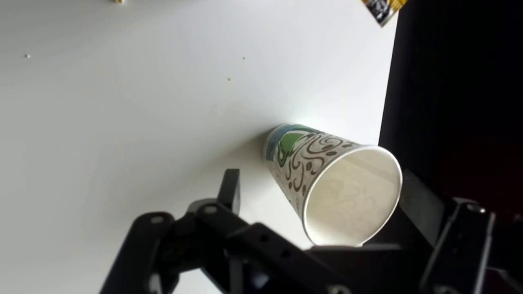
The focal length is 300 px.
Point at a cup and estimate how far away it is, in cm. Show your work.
Pixel: (354, 190)
Endpoints: (311, 242), (340, 138)
Span in the image = √((340 − 311)² + (242 − 138)²) = 108 px
Physical span ≈ 8.2 cm
Distance from the camera = focal length × physical span / span in the image = 300 × 8.2 / 108 = 22.8 cm
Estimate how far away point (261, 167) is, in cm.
31.6
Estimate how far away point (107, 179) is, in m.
0.26
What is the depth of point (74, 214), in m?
0.26
